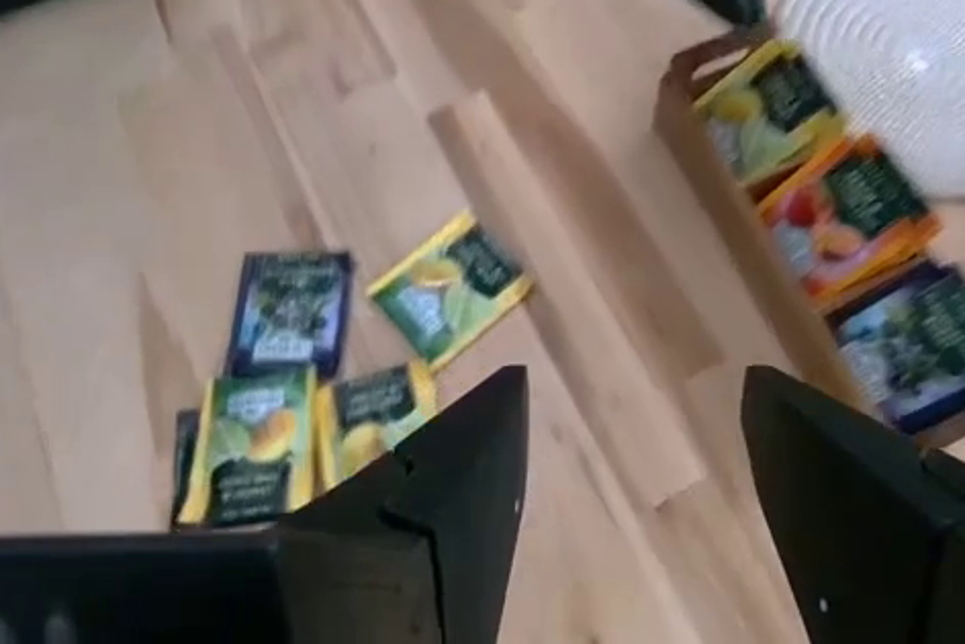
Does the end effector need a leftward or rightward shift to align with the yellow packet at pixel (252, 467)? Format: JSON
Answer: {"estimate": "left"}
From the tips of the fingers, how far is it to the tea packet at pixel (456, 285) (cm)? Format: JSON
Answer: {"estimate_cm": 28.9}
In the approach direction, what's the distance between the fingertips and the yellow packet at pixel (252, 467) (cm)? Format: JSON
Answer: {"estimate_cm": 18.9}
